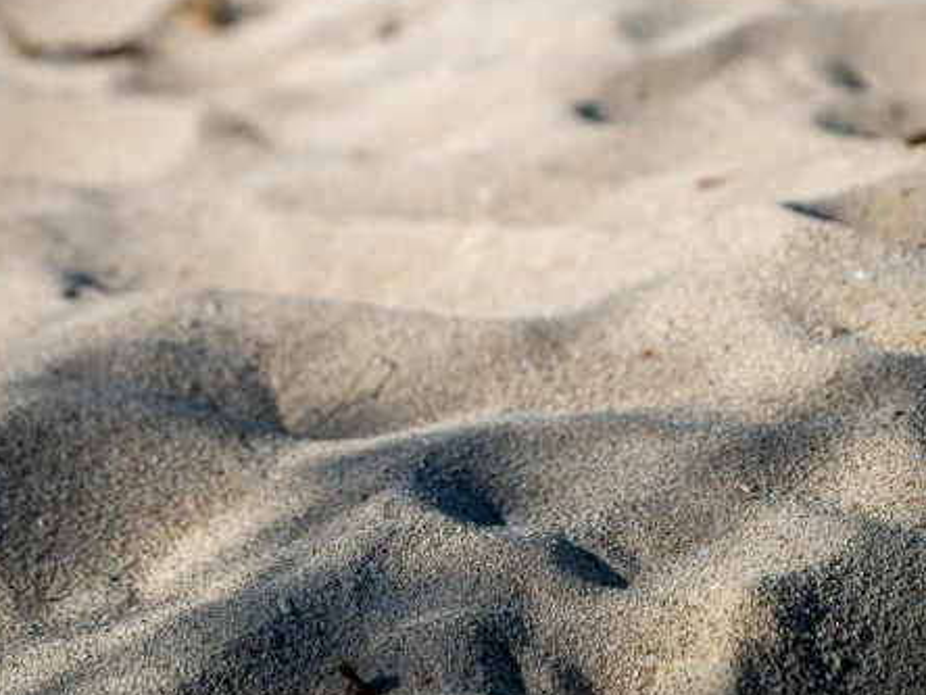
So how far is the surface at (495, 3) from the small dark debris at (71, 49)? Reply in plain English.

A straight line from the surface at (495, 3) to the small dark debris at (71, 49) would be 229 mm long.

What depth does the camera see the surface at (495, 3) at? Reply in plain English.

The depth of the surface at (495, 3) is 949 mm.

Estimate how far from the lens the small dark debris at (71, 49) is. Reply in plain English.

The camera depth at the small dark debris at (71, 49) is 994 mm.

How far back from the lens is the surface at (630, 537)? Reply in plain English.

The image puts the surface at (630, 537) at a depth of 647 mm.

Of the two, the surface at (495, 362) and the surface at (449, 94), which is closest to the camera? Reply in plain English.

Of the surface at (449, 94) and the surface at (495, 362), the one nearer the lens is the surface at (495, 362).

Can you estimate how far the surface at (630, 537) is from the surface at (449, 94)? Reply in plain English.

A straight line from the surface at (449, 94) to the surface at (630, 537) would be 293 mm long.

